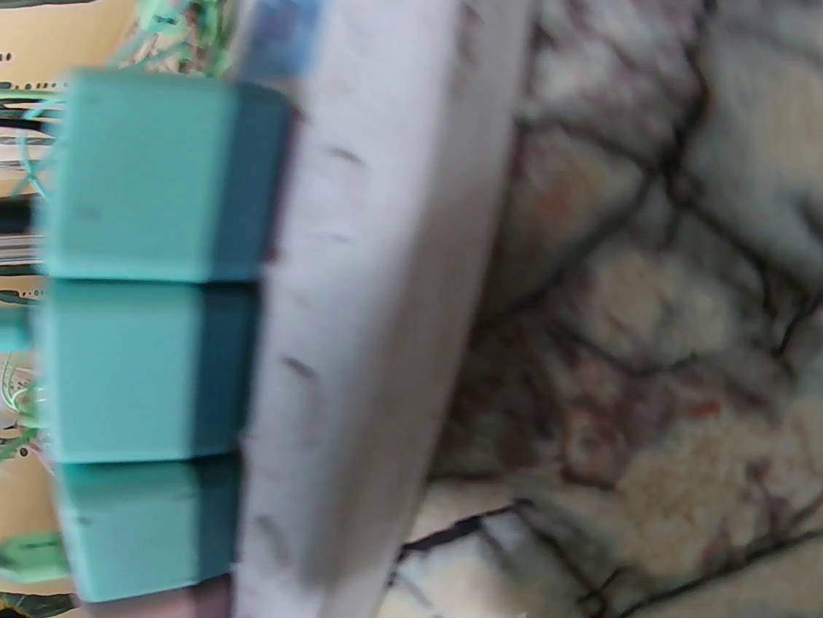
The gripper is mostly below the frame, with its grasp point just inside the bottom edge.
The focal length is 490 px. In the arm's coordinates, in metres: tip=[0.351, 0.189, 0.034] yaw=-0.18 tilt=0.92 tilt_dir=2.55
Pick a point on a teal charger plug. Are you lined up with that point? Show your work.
Teal charger plug: at (169, 164)
Where the gripper would land, going straight down: (450, 557)
Error right in the image ≈ -0.021 m
Error up in the image ≈ 0.086 m
Image right, in the arm's axes = (cos(yaw), sin(yaw)) = (cos(-0.18), sin(-0.18)) = (0.984, -0.179)
Image up, in the arm's axes = (-sin(yaw), cos(yaw)) = (0.179, 0.984)
Move = error right · image right + error up · image up = -0.021 · (0.984, -0.179) + 0.086 · (0.179, 0.984) = (-0.005, 0.088) m
Target = tip + move = (0.351, 0.189) + (-0.005, 0.088) = (0.346, 0.277) m
Length of the move = √((-0.005)² + 0.088²) = 0.088 m
Lined up (within 0.02 m)? 0.088 ≥ 0.02, so no
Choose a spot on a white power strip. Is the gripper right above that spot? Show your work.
White power strip: at (405, 91)
Where the gripper would land, going straight down: (450, 557)
Error right in the image ≈ 0.010 m, after correcting for the viewing angle (in raw pixels, the point is left of the landing spot)
Error up in the image ≈ 0.095 m
Image right, in the arm's axes = (cos(yaw), sin(yaw)) = (cos(-0.18), sin(-0.18)) = (0.984, -0.179)
Image up, in the arm's axes = (-sin(yaw), cos(yaw)) = (0.179, 0.984)
Move = error right · image right + error up · image up = 0.010 · (0.984, -0.179) + 0.095 · (0.179, 0.984) = (0.027, 0.092) m
Target = tip + move = (0.351, 0.189) + (0.027, 0.092) = (0.378, 0.281) m
Length of the move = √(0.027² + 0.092²) = 0.096 m
Lined up (within 0.02 m)? 0.096 ≥ 0.02, so no
